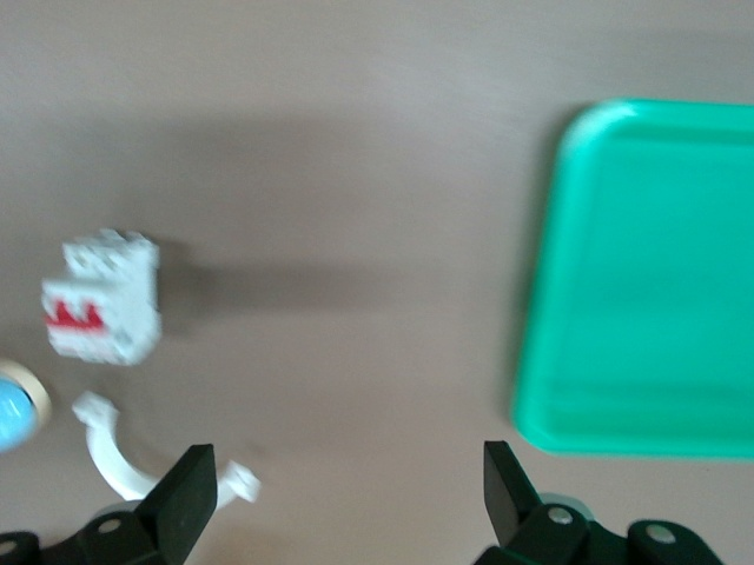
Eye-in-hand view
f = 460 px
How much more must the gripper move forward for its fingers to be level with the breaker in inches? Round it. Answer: ~5 inches
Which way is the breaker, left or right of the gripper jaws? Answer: Left
